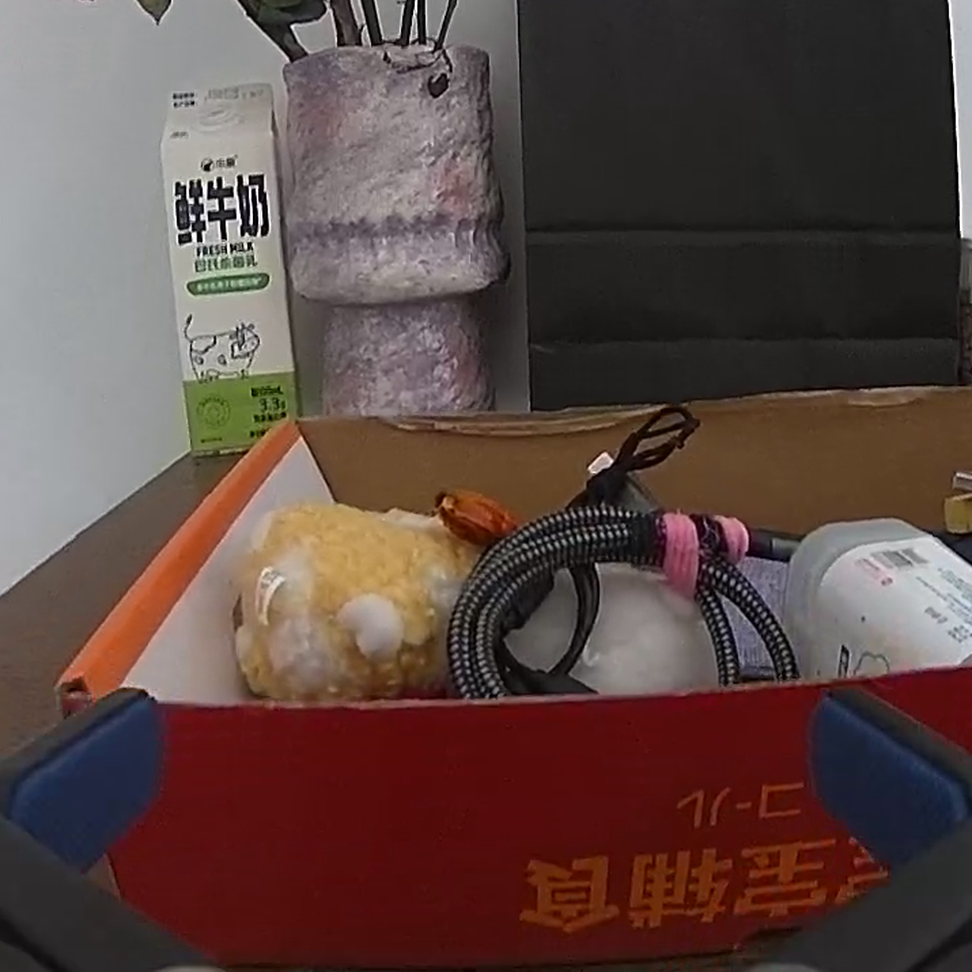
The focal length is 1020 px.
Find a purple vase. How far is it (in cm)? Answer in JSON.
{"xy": [396, 208], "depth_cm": 56.9}
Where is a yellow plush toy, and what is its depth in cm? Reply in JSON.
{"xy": [343, 594], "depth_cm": 23.3}
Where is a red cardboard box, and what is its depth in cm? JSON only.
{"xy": [568, 828], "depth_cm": 18.5}
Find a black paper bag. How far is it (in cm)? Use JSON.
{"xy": [736, 72], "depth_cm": 54.4}
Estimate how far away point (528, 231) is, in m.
0.575
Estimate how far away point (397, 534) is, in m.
0.256
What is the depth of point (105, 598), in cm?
41.8
